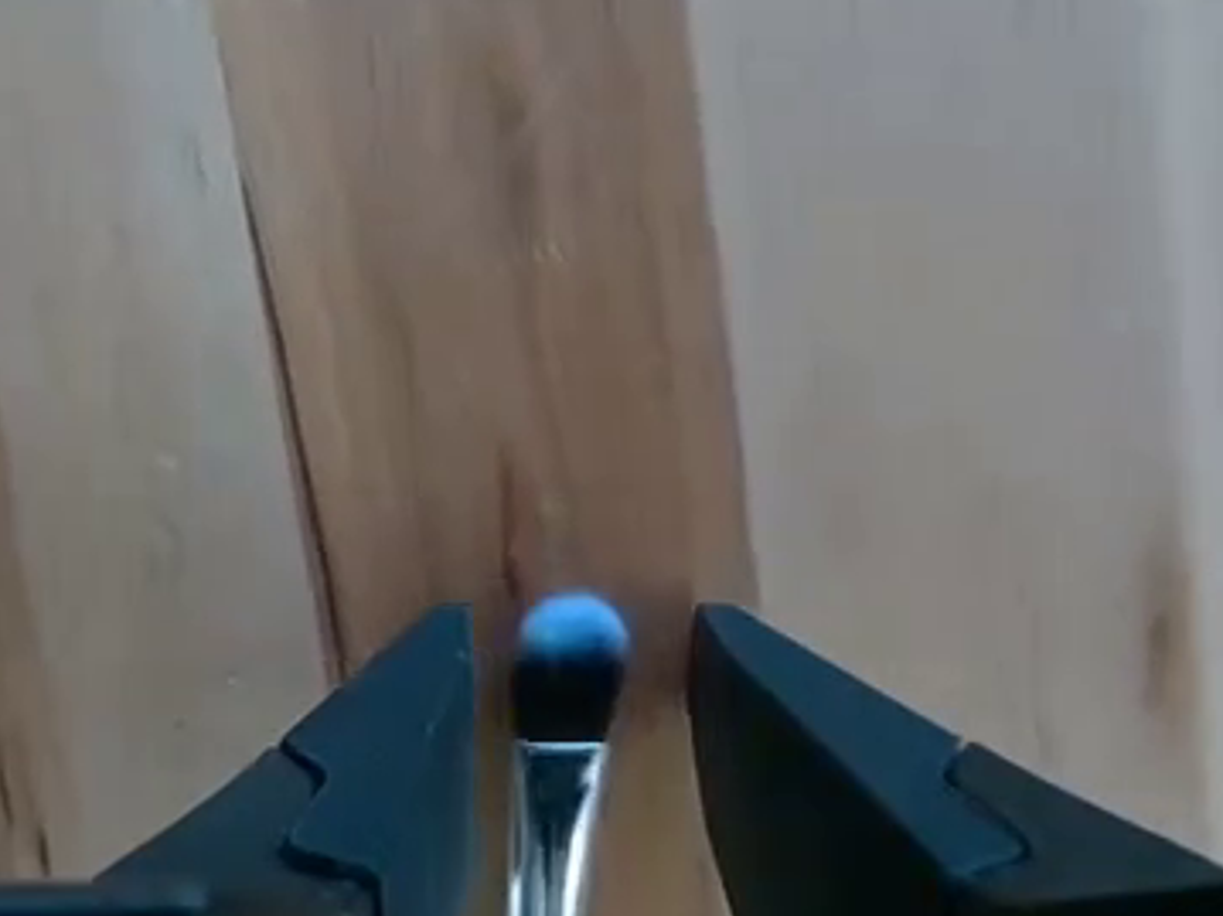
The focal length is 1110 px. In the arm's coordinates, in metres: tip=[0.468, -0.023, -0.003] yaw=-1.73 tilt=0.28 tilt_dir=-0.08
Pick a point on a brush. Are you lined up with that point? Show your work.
Brush: pixel (577, 641)
Where the gripper would land: (602, 640)
Offset right in the image ≈ -0.002 m
Offset up in the image ≈ 0.000 m
Image right, in the arm's axes = (cos(yaw), sin(yaw)) = (cos(-1.73), sin(-1.73)) = (-0.159, -0.987)
Image up, in the arm's axes = (-sin(yaw), cos(yaw)) = (0.987, -0.159)
Move = offset right × image right + offset up × image up = -0.002 × (-0.159, -0.987) + 0.000 × (0.987, -0.159) = (0.000, 0.002) m
Target = tip + move = (0.468, -0.023) + (0.000, 0.002) = (0.468, -0.021) m
Length of the move = √(0.000² + 0.002²) = 0.002 m
Lined up (within 0.02 m)? 0.002 < 0.02, so yes
